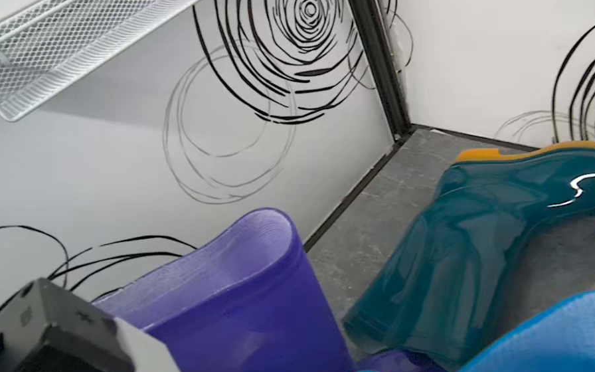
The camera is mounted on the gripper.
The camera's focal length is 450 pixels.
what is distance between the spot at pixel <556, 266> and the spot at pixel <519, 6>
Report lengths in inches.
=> 12.1
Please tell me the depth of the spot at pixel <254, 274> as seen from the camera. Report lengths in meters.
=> 0.253
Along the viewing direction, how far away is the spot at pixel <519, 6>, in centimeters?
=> 53.4
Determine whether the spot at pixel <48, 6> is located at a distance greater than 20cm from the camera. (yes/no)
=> Yes.
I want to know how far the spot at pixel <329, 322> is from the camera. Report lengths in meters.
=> 0.317
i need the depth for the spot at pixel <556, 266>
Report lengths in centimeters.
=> 46.1
